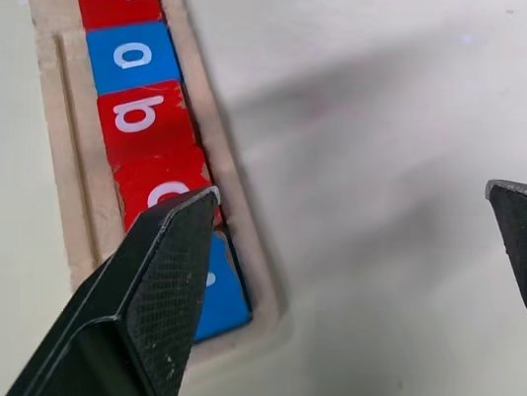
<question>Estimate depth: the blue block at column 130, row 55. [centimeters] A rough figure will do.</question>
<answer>15 cm</answer>
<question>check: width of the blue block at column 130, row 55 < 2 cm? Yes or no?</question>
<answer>no</answer>
